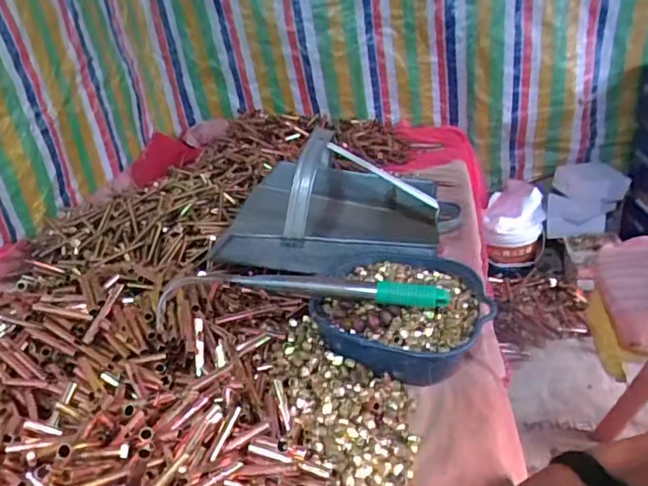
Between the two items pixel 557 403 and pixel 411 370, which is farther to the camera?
pixel 557 403

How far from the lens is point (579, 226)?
1.703 m

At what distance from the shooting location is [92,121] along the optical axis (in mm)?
1394

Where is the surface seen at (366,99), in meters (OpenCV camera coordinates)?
(0.144, -0.491, 1.748)

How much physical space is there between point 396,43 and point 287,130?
50.4 cm

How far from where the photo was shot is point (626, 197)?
5.601ft

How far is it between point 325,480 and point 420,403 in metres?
0.172

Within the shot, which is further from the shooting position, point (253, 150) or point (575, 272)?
point (575, 272)

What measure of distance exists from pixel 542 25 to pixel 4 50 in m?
1.520

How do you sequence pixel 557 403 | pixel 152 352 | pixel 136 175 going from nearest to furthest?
1. pixel 152 352
2. pixel 557 403
3. pixel 136 175

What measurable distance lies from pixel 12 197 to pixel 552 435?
131.4cm

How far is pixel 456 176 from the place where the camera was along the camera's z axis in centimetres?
132.7

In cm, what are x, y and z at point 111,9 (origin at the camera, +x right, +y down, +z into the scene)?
(-60.1, -66.1, 145.2)

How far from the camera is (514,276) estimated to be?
164.1cm

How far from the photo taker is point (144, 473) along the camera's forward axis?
439 millimetres

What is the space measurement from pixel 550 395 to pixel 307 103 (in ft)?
3.652

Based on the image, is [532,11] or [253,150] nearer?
[253,150]

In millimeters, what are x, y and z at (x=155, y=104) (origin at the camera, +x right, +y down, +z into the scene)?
(-547, -450, 1664)

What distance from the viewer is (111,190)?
4.246 feet

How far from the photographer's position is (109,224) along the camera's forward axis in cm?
106.4

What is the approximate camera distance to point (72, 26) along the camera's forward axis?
1.280 metres

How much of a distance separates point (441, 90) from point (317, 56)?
16.62 inches

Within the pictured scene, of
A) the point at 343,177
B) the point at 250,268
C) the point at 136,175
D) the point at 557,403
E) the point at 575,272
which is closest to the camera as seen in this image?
the point at 250,268
